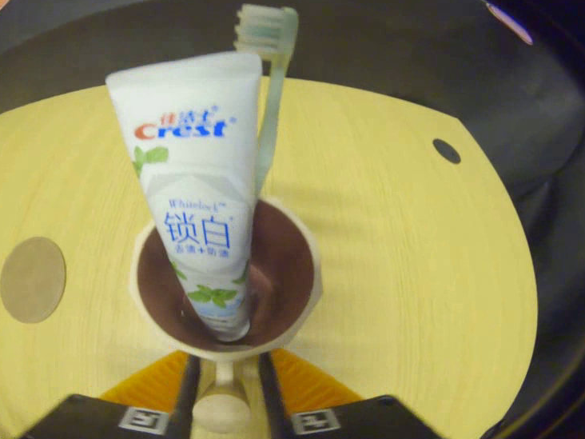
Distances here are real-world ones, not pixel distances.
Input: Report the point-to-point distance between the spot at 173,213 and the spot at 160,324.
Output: Best guess: 4.9 cm.
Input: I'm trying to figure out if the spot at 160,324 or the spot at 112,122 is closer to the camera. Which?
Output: That's the spot at 160,324.
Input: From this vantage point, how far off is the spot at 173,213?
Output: About 7.5 cm.
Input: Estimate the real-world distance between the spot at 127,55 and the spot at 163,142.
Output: I'd say 38.2 cm.
